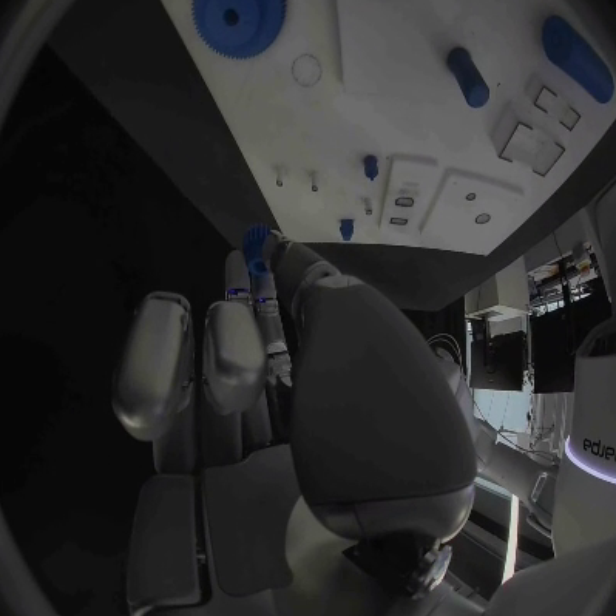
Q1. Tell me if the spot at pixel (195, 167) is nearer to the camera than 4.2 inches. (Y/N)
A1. N

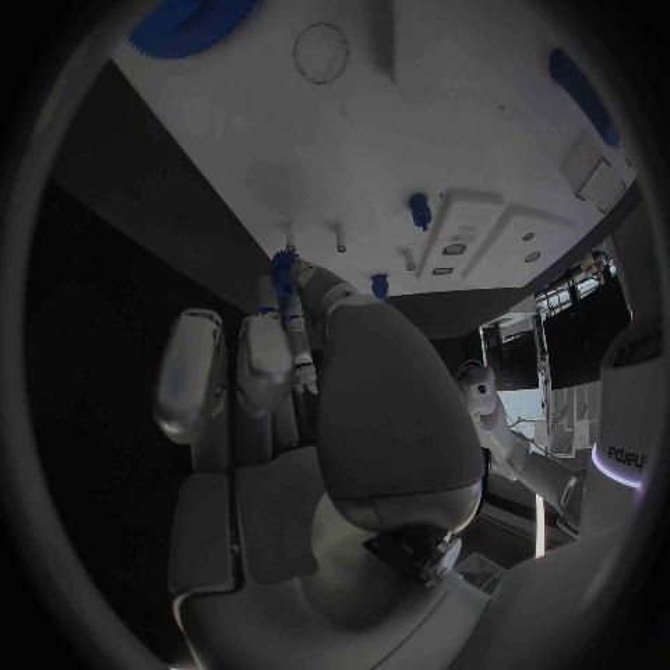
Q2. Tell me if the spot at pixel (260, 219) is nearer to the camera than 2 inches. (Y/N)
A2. N

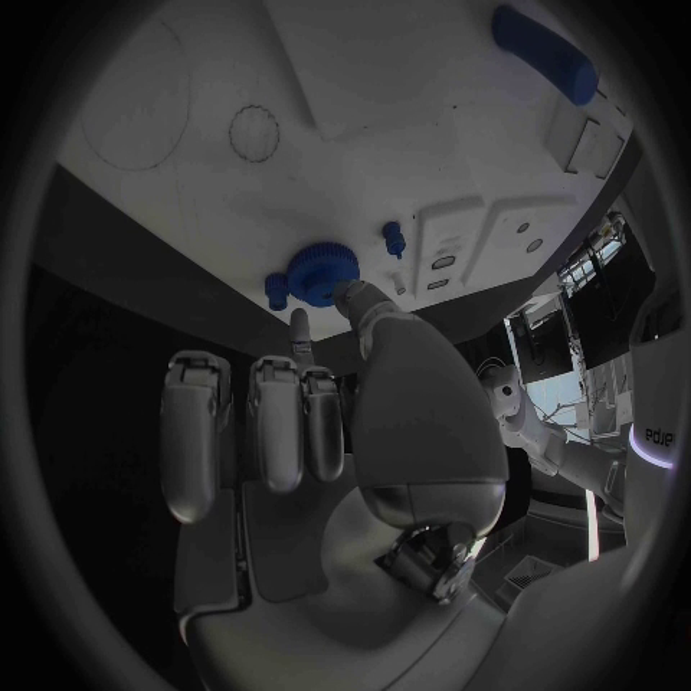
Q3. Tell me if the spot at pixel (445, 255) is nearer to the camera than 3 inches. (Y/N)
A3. N

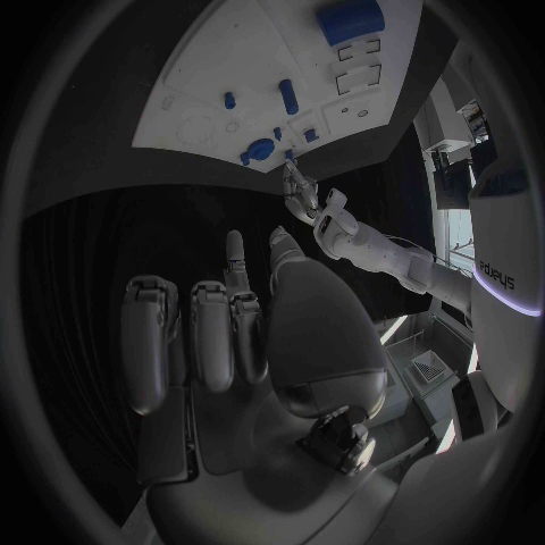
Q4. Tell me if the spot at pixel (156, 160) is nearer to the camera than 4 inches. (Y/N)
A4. N

